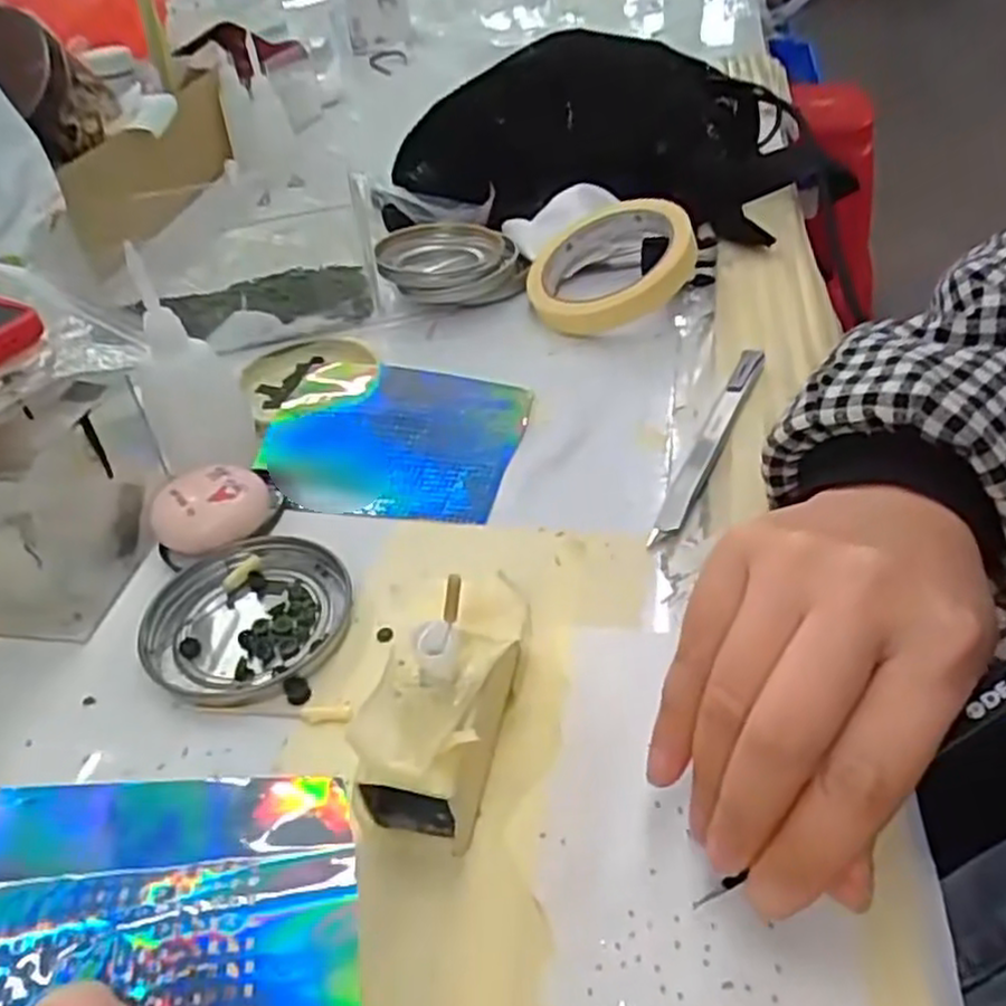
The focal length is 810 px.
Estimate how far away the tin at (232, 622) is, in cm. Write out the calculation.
Edge pixels: (140, 622), (350, 622)
Real size across the view ≈ 8.2 cm
Size in the image = 350 - 140 = 210 px
Depth = focal length × real size / size in the image = 810 × 8.2 / 210 = 31.6 cm
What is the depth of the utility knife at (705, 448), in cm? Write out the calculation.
Edge pixels: (761, 350), (654, 546)
Real size across the view ≈ 10.1 cm
Size in the image = √((761 - 654)² + (546 - 350)²) = 223 px
Depth = focal length × real size / size in the image = 810 × 10.1 / 223 = 36.7 cm
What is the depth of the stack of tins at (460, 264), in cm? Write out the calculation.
Edge pixels: (375, 264), (527, 264)
Real size across the view ≈ 9.5 cm
Size in the image = 527 - 375 = 152 px
Depth = focal length × real size / size in the image = 810 × 9.5 / 152 = 50.6 cm
